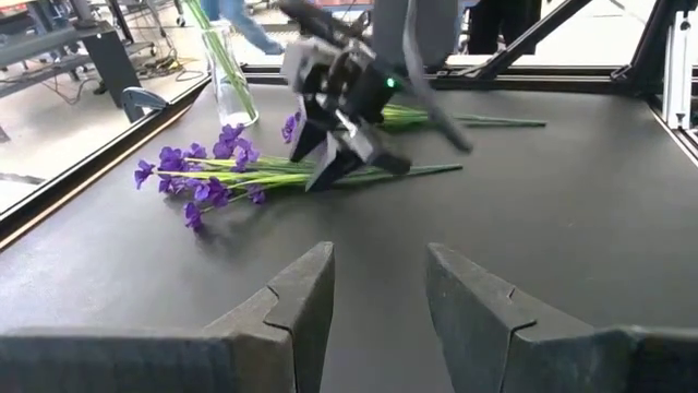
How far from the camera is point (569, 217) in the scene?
334 mm

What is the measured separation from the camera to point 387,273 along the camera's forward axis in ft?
0.99

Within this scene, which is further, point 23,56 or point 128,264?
point 23,56

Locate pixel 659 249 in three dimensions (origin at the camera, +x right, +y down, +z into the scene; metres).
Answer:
(0.260, 0.042, 0.295)

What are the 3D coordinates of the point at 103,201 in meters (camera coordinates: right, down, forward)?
(-0.301, 0.002, 0.425)

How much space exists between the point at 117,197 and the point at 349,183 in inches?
11.30

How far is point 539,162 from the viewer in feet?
1.34

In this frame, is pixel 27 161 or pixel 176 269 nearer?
pixel 176 269

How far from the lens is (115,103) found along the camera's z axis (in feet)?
10.31

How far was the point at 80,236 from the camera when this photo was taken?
37.7cm

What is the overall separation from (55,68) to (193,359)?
4.55m

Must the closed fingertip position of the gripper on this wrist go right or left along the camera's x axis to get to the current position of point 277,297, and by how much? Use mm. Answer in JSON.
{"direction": "left", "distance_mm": 25}

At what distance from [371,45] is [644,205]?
0.31 m

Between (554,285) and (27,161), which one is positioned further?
(27,161)

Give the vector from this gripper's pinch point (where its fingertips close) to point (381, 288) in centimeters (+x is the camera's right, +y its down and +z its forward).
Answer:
(1.4, 5.4, 18.2)

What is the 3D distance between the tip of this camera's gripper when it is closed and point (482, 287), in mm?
39

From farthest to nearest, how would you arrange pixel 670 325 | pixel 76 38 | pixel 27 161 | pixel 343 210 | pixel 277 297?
pixel 76 38, pixel 27 161, pixel 343 210, pixel 670 325, pixel 277 297

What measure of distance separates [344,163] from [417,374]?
0.18m

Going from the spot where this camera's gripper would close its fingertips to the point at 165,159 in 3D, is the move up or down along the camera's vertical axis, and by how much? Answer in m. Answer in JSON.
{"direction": "up", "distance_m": 0.064}

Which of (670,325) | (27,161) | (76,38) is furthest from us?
(76,38)

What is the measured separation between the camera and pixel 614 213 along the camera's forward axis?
334 millimetres

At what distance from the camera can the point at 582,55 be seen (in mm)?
601

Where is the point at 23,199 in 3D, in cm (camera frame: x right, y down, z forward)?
(-39.3, -0.1, 41.9)

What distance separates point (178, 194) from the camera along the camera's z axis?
1.379ft

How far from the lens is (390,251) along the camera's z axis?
32.2 cm

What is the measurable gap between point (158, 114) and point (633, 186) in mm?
667

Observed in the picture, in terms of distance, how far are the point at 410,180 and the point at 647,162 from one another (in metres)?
0.27
